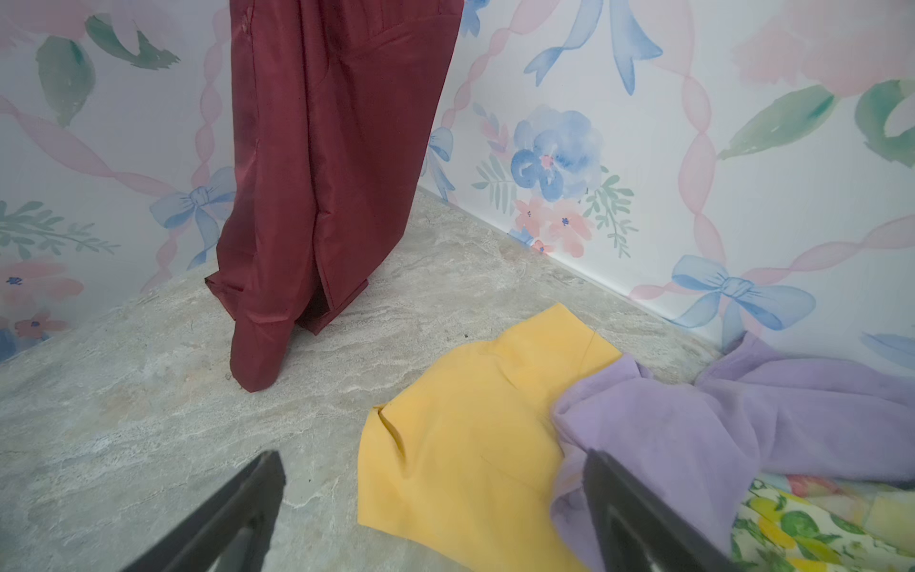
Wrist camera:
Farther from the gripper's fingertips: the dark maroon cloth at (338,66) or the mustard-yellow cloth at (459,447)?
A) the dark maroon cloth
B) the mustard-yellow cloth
A
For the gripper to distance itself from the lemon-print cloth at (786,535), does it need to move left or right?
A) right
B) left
B
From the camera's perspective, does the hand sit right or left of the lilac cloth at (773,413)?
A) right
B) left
B
